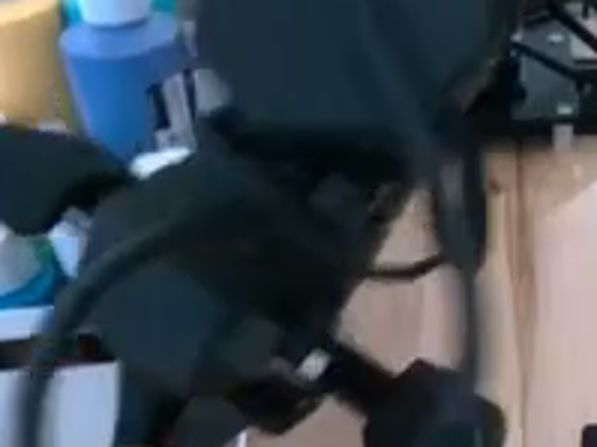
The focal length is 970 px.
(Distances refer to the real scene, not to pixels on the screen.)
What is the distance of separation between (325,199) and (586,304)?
247 millimetres

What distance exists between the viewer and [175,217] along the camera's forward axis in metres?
0.241

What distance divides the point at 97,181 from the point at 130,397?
0.068m

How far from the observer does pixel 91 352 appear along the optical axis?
0.376 m

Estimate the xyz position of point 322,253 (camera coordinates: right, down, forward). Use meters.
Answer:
(0.007, 0.008, 0.244)

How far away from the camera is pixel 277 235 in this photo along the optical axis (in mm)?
239

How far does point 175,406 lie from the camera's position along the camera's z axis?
31.1cm

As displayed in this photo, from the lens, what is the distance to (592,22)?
2.377ft

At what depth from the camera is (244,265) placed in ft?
0.775

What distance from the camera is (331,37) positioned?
0.207 m

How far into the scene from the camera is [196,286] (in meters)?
0.236

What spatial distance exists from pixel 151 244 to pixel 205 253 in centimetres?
1.3

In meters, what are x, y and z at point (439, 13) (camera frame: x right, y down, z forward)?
(0.030, -0.044, 0.204)

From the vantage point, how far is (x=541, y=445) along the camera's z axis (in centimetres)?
38.1

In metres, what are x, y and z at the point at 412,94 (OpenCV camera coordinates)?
(0.024, -0.027, 0.204)

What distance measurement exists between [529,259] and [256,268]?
28.4 centimetres
